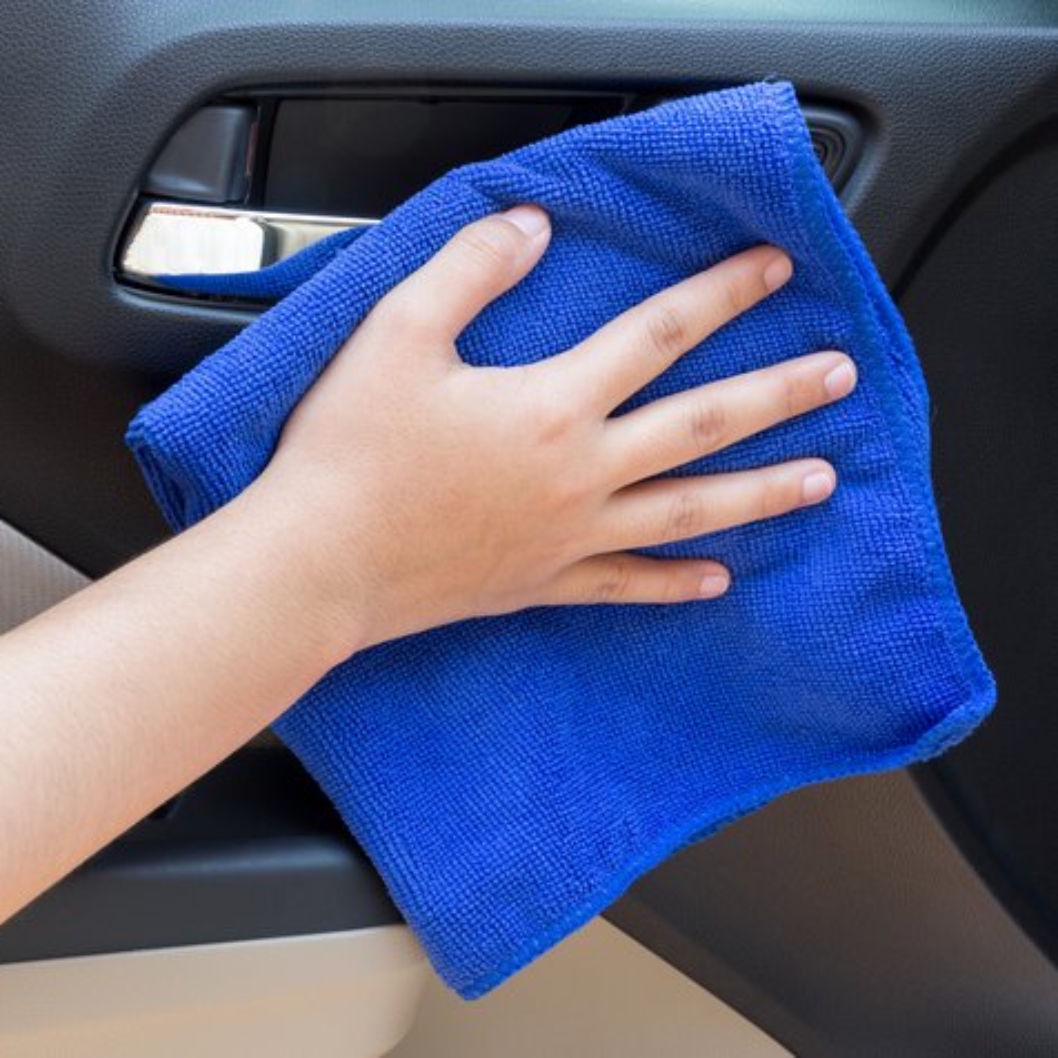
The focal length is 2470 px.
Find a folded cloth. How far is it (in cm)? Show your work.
Position in the image: (614, 692)
Edge pixels: (494, 985), (707, 98)
Span in pixels = sqrt((707 - 494)**2 + (985 - 98)**2) = 912 px
Physical span ~ 26.0 cm
Depth = focal length * physical span / span in pixels = 2470 * 26.0 / 912 = 70.4 cm
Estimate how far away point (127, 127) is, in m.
0.716
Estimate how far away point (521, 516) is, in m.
0.680
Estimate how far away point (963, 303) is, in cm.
77.3
